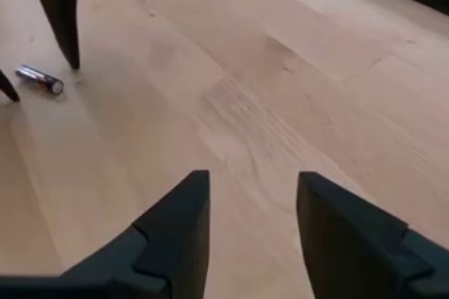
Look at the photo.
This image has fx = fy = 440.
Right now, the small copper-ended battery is 23.9 cm from the gripper tips.
